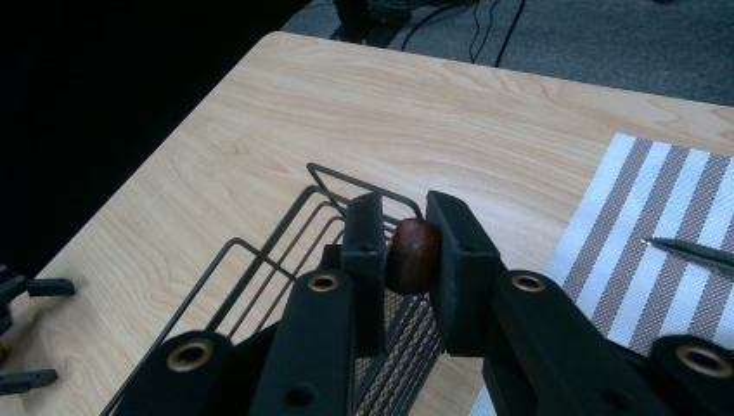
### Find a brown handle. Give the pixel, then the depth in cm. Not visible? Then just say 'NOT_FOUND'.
414,255, 8.9 cm

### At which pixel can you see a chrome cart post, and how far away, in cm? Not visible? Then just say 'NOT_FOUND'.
NOT_FOUND

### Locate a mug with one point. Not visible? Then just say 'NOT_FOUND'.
NOT_FOUND

